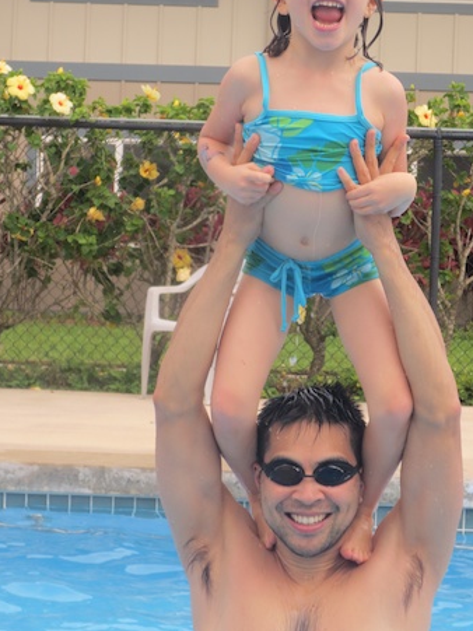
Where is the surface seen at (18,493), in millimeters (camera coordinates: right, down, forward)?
(-970, 792, 5893)

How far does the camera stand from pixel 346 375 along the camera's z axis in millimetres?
8825

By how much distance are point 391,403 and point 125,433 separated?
180 inches

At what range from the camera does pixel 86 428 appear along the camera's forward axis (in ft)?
22.9

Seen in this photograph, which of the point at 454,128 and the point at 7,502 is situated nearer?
the point at 7,502

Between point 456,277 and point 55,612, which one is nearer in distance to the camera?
point 55,612

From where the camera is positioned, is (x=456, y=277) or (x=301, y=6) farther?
(x=456, y=277)

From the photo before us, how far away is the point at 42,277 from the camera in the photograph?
9.13 m

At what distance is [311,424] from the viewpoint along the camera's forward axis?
2.48 m

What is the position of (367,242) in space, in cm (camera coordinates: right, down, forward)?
(25, -14, 246)

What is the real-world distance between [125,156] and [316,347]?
6.07ft

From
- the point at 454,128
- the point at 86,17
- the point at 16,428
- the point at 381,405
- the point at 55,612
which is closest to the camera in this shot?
the point at 381,405

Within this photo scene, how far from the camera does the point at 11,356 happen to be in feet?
32.5

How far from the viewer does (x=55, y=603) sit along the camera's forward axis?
17.3ft

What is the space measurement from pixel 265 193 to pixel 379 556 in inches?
29.0

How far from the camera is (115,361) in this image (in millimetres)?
10069

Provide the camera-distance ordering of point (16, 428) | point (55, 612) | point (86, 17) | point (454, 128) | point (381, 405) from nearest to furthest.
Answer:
1. point (381, 405)
2. point (55, 612)
3. point (16, 428)
4. point (454, 128)
5. point (86, 17)

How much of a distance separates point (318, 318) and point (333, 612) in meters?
6.40

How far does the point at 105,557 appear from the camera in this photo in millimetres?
5705

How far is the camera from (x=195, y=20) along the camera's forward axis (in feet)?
48.1

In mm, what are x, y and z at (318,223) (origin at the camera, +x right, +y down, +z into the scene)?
(161, -182, 2573)

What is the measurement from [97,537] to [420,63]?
9.85m

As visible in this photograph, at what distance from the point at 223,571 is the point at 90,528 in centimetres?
340
